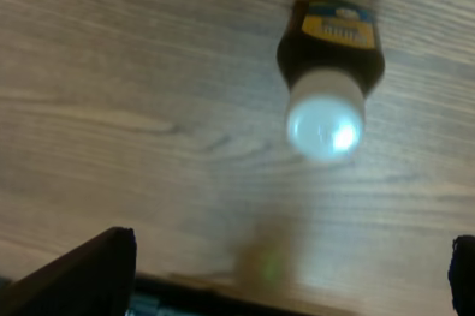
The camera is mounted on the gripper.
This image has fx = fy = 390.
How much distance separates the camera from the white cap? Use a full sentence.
Seen from the camera, the white cap lies at a depth of 137 millimeters.

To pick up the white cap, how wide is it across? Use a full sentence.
The real-world width of the white cap is close to 28 millimeters.

